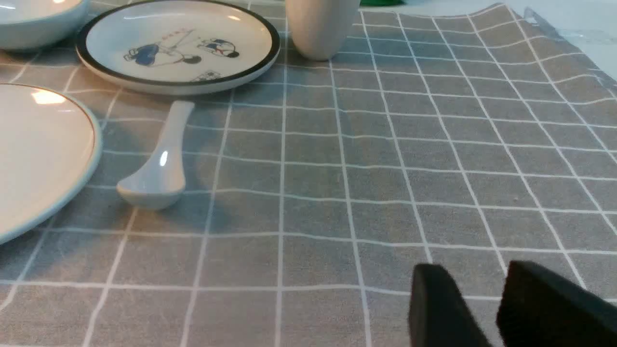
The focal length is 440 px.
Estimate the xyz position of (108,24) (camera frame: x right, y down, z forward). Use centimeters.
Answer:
(-21.3, -16.0, 44.9)

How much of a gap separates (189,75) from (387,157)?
0.205 m

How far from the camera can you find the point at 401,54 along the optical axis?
51.1cm

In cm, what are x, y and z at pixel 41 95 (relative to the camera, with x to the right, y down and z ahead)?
(-21.8, -6.8, 34.7)

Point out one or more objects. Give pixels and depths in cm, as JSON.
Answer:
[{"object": "spoon", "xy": [159, 164], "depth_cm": 30.9}]

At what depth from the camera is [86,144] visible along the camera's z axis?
31.5cm

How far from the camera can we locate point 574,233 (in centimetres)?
32.1

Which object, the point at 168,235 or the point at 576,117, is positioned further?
the point at 576,117

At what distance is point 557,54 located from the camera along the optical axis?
0.528 meters

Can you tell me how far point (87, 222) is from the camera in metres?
0.282

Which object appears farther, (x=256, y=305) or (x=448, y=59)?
(x=448, y=59)

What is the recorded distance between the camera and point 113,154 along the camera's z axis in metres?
0.333

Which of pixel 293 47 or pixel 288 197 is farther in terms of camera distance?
pixel 293 47

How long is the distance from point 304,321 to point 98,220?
5.93 inches

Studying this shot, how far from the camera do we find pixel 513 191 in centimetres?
35.0

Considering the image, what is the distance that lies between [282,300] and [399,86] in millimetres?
282

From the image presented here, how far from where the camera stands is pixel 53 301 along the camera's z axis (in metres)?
0.241

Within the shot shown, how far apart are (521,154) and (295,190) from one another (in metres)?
0.209
